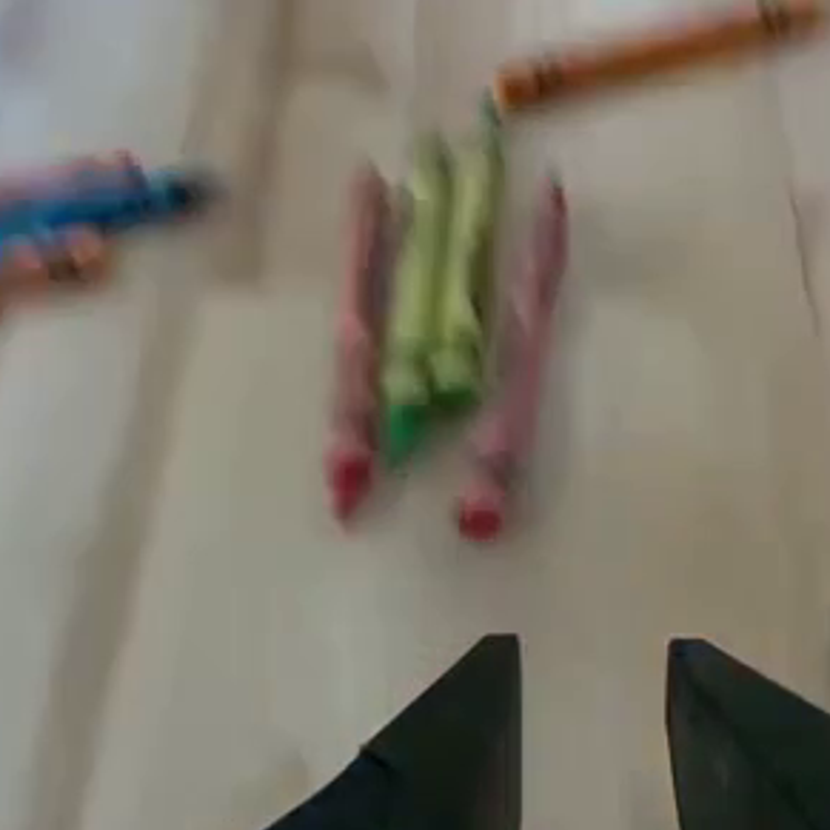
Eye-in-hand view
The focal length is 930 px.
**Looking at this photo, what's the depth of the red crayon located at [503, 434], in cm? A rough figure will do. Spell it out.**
seventeen centimetres

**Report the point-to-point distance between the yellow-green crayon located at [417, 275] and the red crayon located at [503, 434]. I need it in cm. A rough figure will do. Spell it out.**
five centimetres

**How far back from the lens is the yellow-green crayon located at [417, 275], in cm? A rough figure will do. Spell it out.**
nineteen centimetres

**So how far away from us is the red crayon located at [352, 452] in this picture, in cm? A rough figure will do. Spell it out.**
seventeen centimetres

